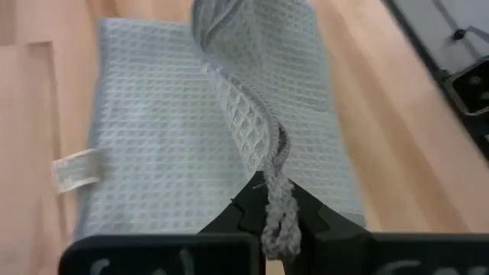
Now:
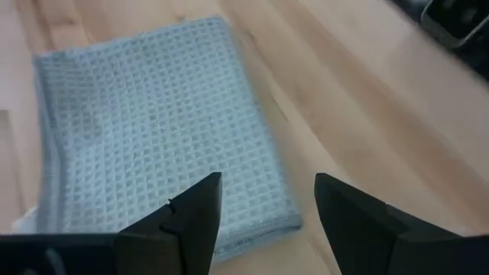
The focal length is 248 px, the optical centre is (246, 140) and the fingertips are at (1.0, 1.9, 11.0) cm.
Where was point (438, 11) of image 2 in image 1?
[460, 84]
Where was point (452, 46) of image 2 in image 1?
[464, 114]
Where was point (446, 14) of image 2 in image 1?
[468, 88]
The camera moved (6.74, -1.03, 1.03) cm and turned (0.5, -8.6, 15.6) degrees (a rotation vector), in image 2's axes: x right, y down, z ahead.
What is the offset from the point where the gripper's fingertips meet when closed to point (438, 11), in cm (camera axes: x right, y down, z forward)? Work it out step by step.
Match in image 1: (460, 84)
Lens distortion: small
With the camera's turn undone = (460, 84) rotated by (-0.5, 8.6, -15.6) degrees = (506, 8)
Shift in x = 506 - 438 = 68 px
Pixels from centre = 506 - 246 = 260 px
Depth = (focal length × move right - pixels from centre × move ahead) / shift = (248 × 6.74 - 260 × 1.03) / 68 = (1671.52 - 267.8) / 68 = 1403.72 / 68 = 20.6 cm
Right of the camera ≈ 16.1 cm
Down from the camera ≈ -10.8 cm
From the fingertips = (right, down, depth) - fingertips = (16.1, -10.8, 20.6) - (1.0, 1.9, 11.0) = (15.1, -12.7, 9.6) cm
Between the fingers? no
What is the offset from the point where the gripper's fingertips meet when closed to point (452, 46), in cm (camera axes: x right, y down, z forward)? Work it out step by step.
Match in image 1: (464, 114)
Lens distortion: small
With the camera's turn undone = (464, 114) rotated by (-0.5, 8.6, -15.6) degrees = (521, 40)
Shift in x = 521 - 452 = 69 px
Pixels from centre = 521 - 246 = 275 px
Depth = (focal length × move right - pixels from centre × move ahead) / shift = (248 × 6.74 - 275 × 1.03) / 69 = (1671.52 - 283.25) / 69 = 1388.27 / 69 = 20.1 cm
Right of the camera ≈ 16.9 cm
Down from the camera ≈ -7.6 cm
From the fingertips = (right, down, depth) - fingertips = (16.9, -7.6, 20.1) - (1.0, 1.9, 11.0) = (15.9, -9.5, 9.1) cm
Between the fingers? no
